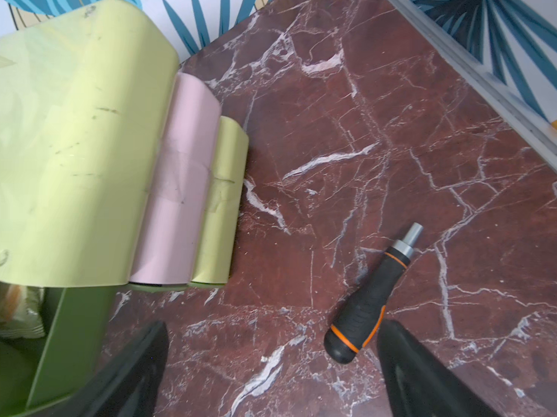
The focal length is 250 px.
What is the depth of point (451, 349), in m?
0.240
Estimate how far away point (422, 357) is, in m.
0.073
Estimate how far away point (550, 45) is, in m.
0.264
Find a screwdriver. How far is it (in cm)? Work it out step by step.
Location: (356, 324)
Edge pixels: (333, 358), (421, 225)
Size in pixels = √((421 − 333)² + (358 − 225)²) = 159 px
Actual size ≈ 15.3 cm
Distance from the camera = focal length × actual size ÷ size in pixels = 250 × 15.3 ÷ 159 = 24.1 cm
